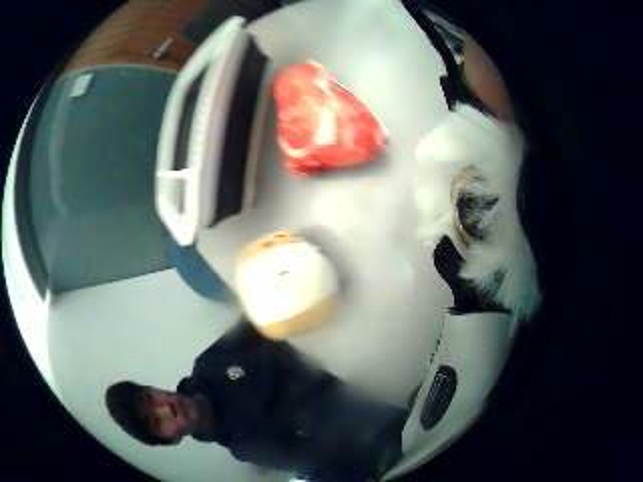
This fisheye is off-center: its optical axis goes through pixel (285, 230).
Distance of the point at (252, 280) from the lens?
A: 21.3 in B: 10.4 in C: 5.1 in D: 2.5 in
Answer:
C
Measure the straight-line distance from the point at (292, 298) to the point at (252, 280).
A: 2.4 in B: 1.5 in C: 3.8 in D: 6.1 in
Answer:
B
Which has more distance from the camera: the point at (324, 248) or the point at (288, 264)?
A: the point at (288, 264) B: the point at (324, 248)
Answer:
B
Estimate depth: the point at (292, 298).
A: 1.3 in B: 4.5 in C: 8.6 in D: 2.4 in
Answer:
B
